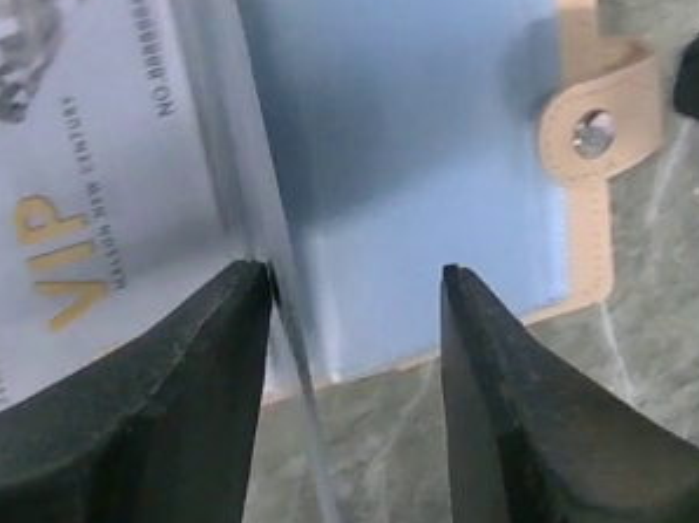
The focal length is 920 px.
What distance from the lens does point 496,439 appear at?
9.5cm

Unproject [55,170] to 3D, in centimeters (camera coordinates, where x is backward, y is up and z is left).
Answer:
(-17.3, 1.7, 5.5)

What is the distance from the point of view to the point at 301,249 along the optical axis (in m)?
0.194

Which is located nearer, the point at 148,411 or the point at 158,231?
the point at 148,411

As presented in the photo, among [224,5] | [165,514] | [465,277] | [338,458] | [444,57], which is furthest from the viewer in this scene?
[338,458]

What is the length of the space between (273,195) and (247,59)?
27mm

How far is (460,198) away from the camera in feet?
0.661

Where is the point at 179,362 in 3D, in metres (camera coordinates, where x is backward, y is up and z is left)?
(-0.101, -0.011, 0.018)

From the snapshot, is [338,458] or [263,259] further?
[338,458]

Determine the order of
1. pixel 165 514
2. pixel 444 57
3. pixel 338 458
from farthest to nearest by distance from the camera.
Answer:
1. pixel 338 458
2. pixel 444 57
3. pixel 165 514

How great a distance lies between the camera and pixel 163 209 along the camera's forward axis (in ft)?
0.601

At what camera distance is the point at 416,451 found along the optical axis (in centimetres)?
22.8

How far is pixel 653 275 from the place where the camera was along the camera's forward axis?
9.19 inches

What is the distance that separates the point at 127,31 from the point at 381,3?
5.0 centimetres

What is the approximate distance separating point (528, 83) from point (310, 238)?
0.058 m

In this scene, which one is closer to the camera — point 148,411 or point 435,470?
point 148,411

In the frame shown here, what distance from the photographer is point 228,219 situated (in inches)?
7.36

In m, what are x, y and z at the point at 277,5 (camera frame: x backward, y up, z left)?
(-0.175, 0.050, 0.014)

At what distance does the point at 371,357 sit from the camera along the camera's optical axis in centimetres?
21.1

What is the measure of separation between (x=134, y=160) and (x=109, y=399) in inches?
3.74

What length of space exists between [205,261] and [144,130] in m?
0.030

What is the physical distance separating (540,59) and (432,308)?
0.060 metres

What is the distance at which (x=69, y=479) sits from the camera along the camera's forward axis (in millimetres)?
66
